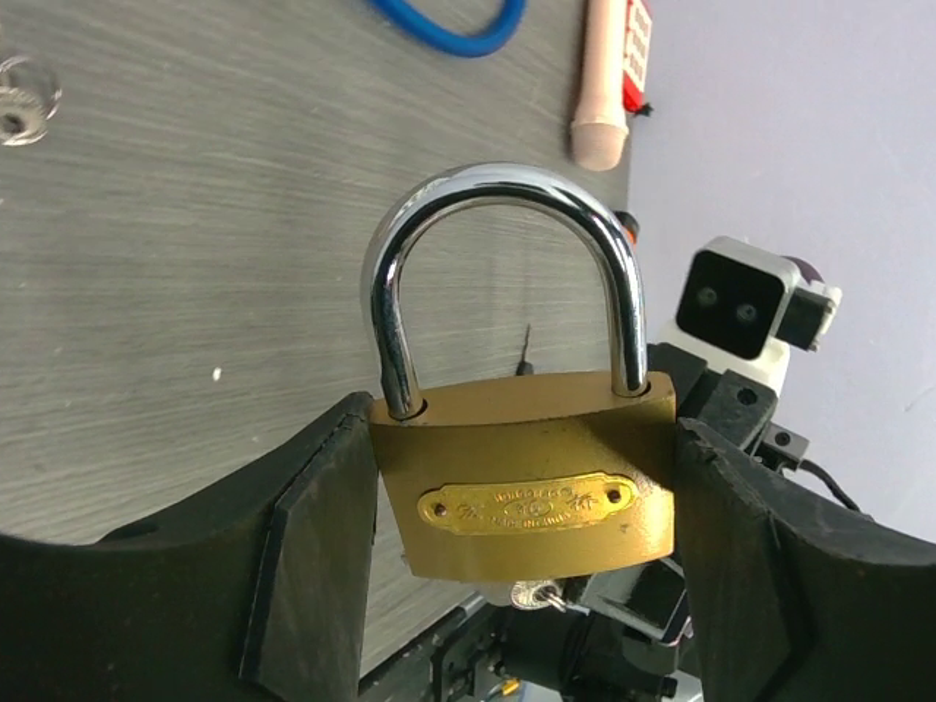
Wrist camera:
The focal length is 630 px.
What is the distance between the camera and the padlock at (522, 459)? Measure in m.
~0.129 m.
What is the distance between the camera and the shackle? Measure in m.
~0.114 m.
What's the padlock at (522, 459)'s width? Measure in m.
~0.056 m.
